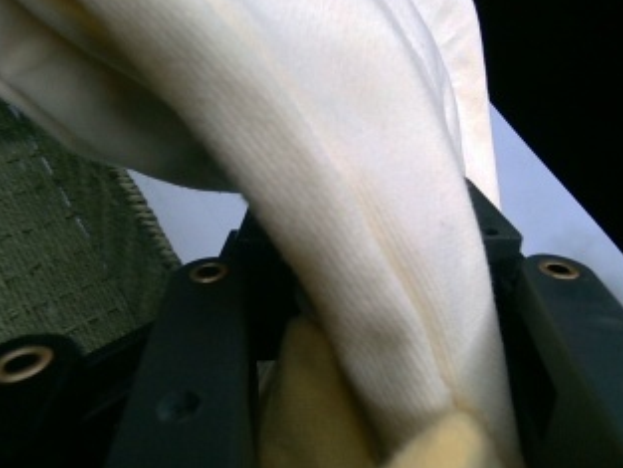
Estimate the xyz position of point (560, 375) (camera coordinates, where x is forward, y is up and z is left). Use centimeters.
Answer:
(5.9, -2.0, -3.5)

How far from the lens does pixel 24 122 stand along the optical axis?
12.46 inches

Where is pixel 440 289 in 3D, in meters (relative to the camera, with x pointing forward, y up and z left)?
(0.068, -0.009, -0.021)

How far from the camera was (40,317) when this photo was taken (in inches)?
10.42

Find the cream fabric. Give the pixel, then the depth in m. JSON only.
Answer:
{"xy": [345, 194], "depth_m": 0.064}

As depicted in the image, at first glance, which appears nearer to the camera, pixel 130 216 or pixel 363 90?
pixel 363 90

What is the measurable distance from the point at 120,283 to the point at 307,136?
0.835 ft

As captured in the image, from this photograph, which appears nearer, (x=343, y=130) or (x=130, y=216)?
(x=343, y=130)

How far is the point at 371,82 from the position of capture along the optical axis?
71 millimetres

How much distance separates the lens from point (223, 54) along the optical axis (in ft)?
0.197

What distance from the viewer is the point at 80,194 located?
27.9 centimetres

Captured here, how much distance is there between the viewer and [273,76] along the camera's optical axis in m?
0.062

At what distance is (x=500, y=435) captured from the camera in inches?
2.69

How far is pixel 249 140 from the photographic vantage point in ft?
0.204

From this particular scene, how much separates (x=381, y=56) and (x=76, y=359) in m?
0.067

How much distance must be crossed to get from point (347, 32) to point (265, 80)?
1.9 cm
